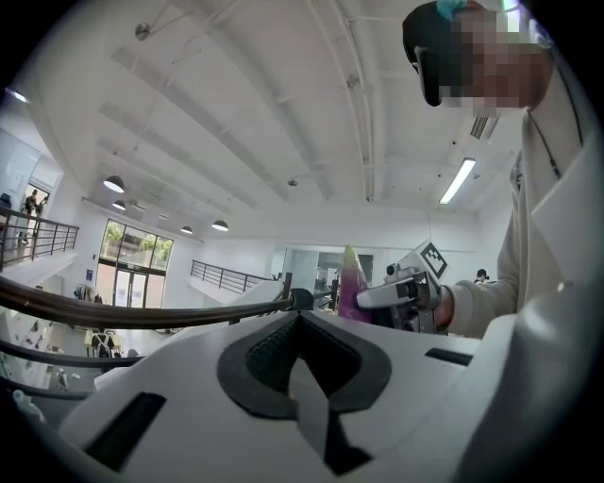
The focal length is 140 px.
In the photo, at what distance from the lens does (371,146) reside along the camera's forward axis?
1.937 metres

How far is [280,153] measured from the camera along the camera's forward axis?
9.498 ft

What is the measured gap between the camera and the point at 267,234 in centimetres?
488.3

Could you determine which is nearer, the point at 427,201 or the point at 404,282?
the point at 404,282

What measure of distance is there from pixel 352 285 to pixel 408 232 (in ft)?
12.391

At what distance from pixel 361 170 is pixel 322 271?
3968mm

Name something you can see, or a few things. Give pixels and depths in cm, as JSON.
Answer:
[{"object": "eggplant", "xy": [351, 283], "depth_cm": 19.8}]

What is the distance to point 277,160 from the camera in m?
3.151

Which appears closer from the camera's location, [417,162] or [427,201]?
[417,162]

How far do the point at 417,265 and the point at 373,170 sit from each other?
2964 mm

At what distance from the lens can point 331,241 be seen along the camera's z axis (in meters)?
3.818

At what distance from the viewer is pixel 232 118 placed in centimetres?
207.5

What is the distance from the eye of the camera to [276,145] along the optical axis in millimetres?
2698

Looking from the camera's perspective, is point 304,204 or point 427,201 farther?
point 304,204

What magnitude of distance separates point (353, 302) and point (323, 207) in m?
4.228

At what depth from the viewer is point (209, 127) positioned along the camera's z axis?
2171 mm

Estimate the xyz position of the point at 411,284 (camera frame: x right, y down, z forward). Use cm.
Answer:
(16.9, 6.6, 17.2)

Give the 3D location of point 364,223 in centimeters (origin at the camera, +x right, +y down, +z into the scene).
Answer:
(175.1, -44.5, 351.0)
